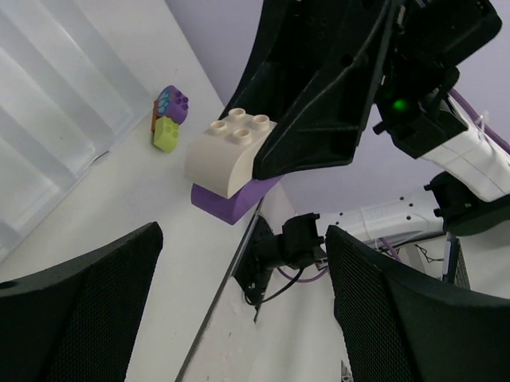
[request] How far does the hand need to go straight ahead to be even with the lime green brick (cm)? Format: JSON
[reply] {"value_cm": 29.7}
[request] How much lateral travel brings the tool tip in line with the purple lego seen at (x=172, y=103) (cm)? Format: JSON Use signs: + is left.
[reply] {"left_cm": 12.6}
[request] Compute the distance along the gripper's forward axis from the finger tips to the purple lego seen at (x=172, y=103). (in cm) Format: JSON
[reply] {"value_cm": 33.6}
